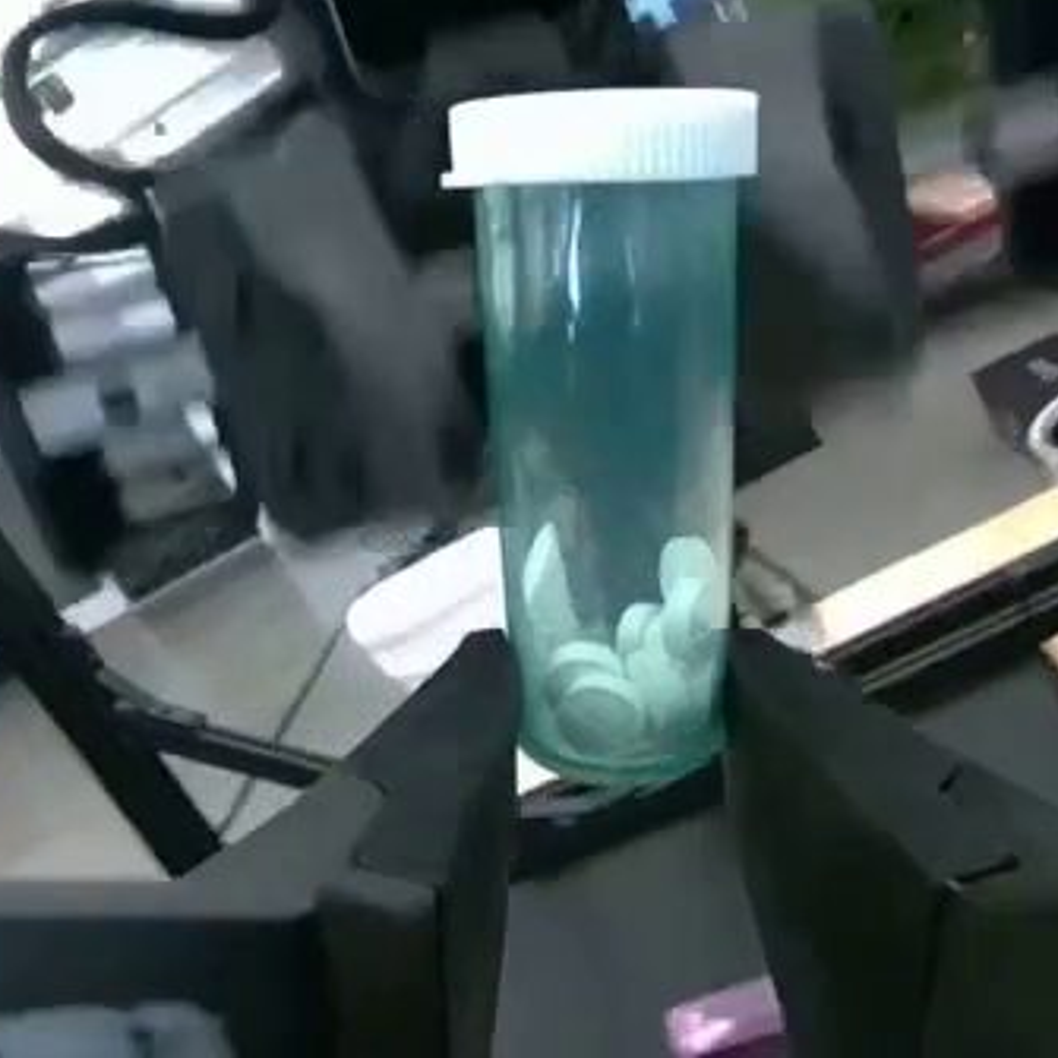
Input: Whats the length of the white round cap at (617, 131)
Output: 0.026 m
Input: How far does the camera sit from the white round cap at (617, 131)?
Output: 0.082 m
